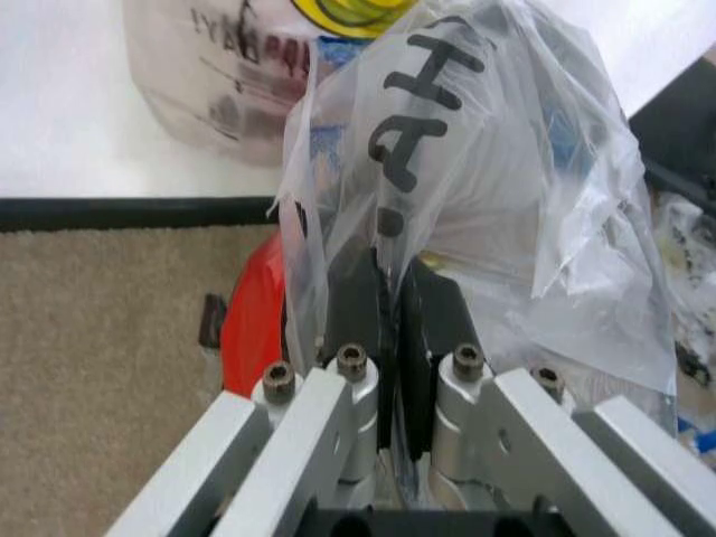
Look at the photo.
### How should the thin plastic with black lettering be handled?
Grip it firmly but lift it slowly, so the thin plastic doesn't tear or spill anything inside.

### What's the z-distance of the point at (187, 270) from the camera? I need it in m. A rough figure will do. Number only.
0.51

### Check if the point at (563, 163) is closer to camera than the point at (696, 228). Answer yes or no.
yes

### Work out how far the garbage bag near (492, 190) is from the camera's viewpoint. I need it in m. A rough figure will do. Number only.
0.15

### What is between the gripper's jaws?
A clear plastic bag

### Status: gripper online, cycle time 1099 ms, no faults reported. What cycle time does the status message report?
The reported cycle time is 1099 ms.

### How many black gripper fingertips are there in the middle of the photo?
There are two black fingertips.

